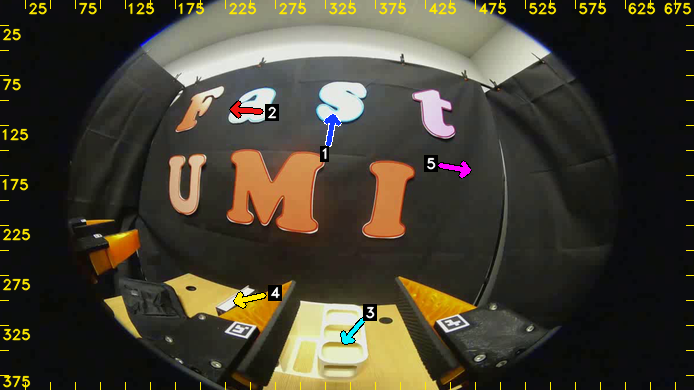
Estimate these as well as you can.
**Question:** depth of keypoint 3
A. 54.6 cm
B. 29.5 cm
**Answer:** B. 29.5 cm

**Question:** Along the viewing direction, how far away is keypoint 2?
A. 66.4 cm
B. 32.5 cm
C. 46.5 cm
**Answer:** A. 66.4 cm

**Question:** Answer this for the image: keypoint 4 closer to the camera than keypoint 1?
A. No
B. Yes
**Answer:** B. Yes

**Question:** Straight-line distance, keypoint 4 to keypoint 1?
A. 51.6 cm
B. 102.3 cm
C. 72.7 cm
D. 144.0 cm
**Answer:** C. 72.7 cm

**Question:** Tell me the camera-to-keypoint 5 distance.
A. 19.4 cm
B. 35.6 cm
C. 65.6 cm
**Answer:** C. 65.6 cm

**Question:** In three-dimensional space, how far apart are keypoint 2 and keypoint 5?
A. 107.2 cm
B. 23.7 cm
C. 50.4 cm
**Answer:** A. 107.2 cm

